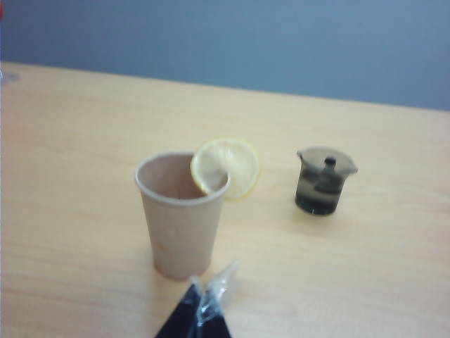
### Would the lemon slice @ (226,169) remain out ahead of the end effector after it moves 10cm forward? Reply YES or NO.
YES

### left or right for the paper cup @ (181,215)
left

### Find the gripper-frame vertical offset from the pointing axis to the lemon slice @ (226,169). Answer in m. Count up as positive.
-0.050

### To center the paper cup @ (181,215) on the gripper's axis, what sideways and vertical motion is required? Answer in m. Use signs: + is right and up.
(-0.029, -0.068)

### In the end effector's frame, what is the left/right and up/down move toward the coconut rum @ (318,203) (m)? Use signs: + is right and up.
(0.106, -0.130)

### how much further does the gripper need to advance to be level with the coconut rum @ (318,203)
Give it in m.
0.236

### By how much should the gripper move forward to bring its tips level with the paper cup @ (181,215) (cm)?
13.0

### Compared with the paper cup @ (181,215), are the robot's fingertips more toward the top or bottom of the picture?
bottom

